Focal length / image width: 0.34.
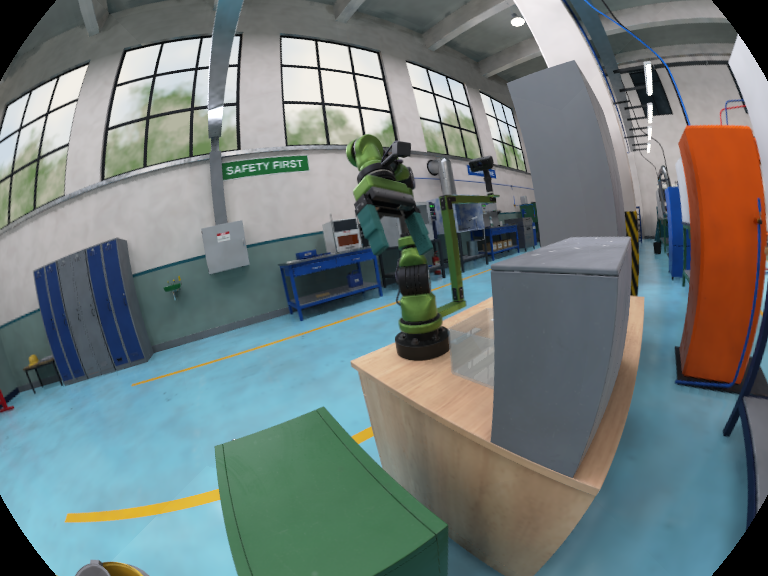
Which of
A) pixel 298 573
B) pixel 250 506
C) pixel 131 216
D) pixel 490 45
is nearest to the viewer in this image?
pixel 298 573

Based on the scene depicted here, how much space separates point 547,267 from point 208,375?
9.323 feet

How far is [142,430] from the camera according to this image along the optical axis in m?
1.166

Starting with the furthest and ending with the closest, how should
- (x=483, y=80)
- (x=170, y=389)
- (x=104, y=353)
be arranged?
(x=483, y=80)
(x=104, y=353)
(x=170, y=389)

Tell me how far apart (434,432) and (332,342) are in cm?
225.8

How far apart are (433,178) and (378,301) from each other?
3.515 meters

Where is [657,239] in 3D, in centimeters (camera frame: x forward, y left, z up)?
(492.1, -857.6, 152.1)

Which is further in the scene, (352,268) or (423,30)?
(423,30)

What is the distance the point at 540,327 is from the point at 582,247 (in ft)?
0.623

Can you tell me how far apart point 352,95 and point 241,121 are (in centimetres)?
250.0

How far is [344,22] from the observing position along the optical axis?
4.057 m

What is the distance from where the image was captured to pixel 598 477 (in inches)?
8.42

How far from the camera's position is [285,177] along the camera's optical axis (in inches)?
157.51

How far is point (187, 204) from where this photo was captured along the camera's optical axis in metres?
3.129

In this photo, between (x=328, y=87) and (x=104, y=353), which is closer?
(x=104, y=353)

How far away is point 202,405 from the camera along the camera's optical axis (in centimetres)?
158.6

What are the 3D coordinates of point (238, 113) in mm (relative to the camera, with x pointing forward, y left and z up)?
(3392, 2544, 3052)

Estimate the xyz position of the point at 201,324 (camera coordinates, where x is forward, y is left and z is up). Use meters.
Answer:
(3.406, 2.859, -0.572)

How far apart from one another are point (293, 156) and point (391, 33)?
5.139 m

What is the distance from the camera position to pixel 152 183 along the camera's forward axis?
2724mm

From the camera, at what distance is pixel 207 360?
99.23 inches

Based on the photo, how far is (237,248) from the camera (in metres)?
3.493

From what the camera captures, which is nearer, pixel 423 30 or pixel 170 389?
pixel 170 389
